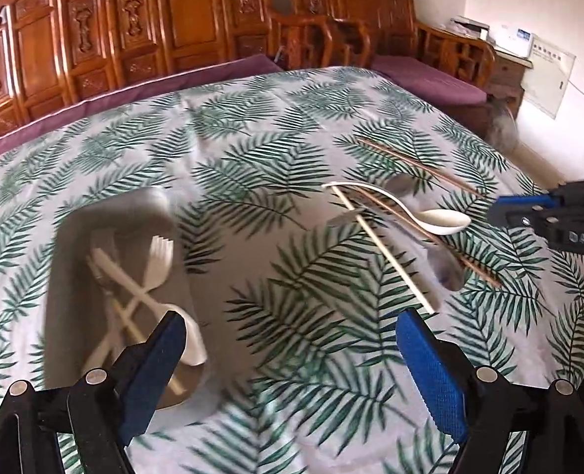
* **the point at (500, 147) depth value:** 1448 mm.
* **depth reading for the point at (501, 46):** 1257 mm.
* **line length the point at (516, 202) to the point at (113, 262):** 353 mm.
* **the point at (86, 214) depth:** 256 mm.
* **camera range to the point at (458, 25):** 1299 mm.
* **the point at (303, 264) / the point at (501, 46) distance:** 1986 mm.
